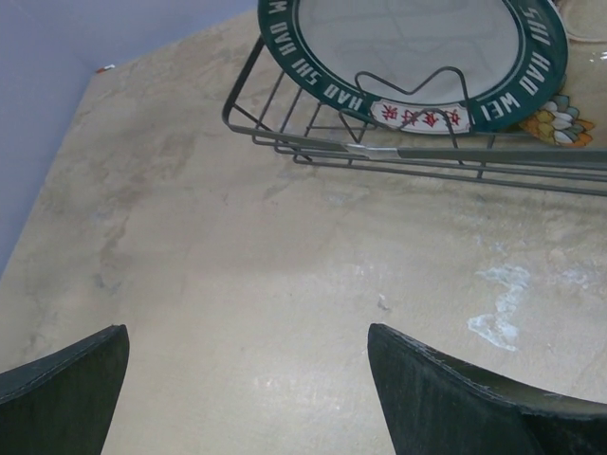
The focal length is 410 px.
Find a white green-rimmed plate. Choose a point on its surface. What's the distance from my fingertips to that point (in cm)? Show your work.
Where the fingertips would meet: pixel (244, 334), depth ≈ 14.6 cm
White green-rimmed plate: pixel (395, 38), depth ≈ 28.2 cm
Forward = object depth - fingertip depth = 28.2 - 14.6 = 13.6 cm
Right of the fingertips ≈ 10.2 cm
Down from the fingertips ≈ -17.0 cm
Straight-line distance = √(forward² + right² + down²) = √(13.6² + 10.2² + (-17.0)²) = 24.0 cm
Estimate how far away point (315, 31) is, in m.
0.311
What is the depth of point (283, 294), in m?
0.383
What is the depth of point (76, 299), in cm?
56.4
